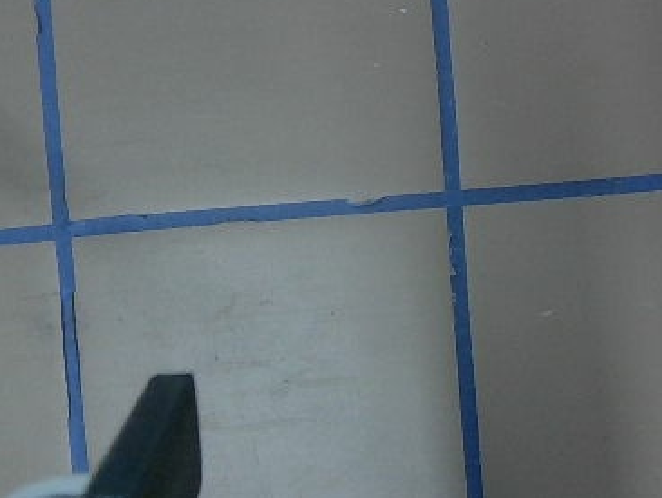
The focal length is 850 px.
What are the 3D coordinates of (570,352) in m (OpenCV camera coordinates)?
(0.144, 0.062, 0.505)

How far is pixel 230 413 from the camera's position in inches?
20.72

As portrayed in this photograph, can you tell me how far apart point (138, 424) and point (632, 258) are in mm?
423

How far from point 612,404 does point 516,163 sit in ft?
0.51

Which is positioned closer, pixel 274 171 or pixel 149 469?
pixel 149 469

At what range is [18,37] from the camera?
51.7 cm

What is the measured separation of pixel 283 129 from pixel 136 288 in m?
0.13

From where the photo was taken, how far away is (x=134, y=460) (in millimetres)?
119

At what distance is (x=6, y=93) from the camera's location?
521 millimetres

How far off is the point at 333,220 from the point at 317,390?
0.339 feet

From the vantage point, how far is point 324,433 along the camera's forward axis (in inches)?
20.56

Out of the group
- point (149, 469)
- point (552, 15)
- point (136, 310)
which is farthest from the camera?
point (136, 310)

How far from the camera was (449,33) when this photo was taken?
19.48 inches

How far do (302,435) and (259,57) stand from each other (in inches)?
9.04

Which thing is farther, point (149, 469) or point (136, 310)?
point (136, 310)

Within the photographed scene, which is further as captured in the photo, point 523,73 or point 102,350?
point 102,350

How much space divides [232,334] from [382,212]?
0.12 metres

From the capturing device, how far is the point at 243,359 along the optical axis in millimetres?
523

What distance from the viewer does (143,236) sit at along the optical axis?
52.1 cm

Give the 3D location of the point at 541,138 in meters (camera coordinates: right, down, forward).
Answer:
(0.126, -0.066, 0.495)

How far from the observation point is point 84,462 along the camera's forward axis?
53.7 cm

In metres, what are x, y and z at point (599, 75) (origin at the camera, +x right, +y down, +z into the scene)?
(0.160, -0.103, 0.489)

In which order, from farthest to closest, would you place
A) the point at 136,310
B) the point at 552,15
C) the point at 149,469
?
1. the point at 136,310
2. the point at 552,15
3. the point at 149,469
